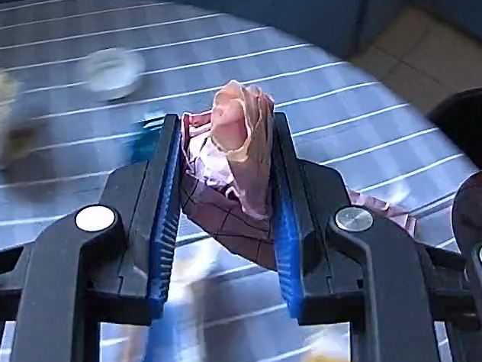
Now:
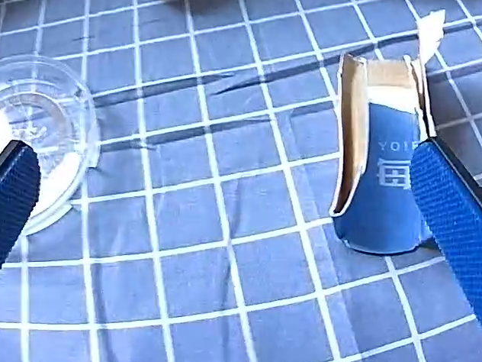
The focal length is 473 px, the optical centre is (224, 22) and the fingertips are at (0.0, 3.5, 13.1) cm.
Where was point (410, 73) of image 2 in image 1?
[187, 287]
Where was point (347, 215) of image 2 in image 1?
out of view
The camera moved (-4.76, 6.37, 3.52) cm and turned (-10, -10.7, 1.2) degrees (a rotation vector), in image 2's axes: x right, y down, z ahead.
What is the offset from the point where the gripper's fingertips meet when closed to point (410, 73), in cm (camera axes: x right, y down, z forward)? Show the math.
Same point in image 1: (187, 287)
Lens distortion: too large to triangulate
Depth ≈ 18.3 cm
Right of the camera ≈ 7.7 cm
Down from the camera ≈ 2.1 cm
Offset = (right, down, depth) - fingertips = (7.7, 2.1, 18.3) - (0.0, 3.5, 13.1) = (7.7, -1.4, 5.2) cm
Between the fingers? no
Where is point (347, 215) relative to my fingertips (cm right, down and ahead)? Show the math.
Same point in image 1: out of view, so can't triangulate
Depth ≈ 15.1 cm
Right of the camera ≈ 4.3 cm
Down from the camera ≈ 6.7 cm
Offset = (right, down, depth) - fingertips = (4.3, 6.7, 15.1) - (0.0, 3.5, 13.1) = (4.3, 3.2, 2.0) cm
Between the fingers? no
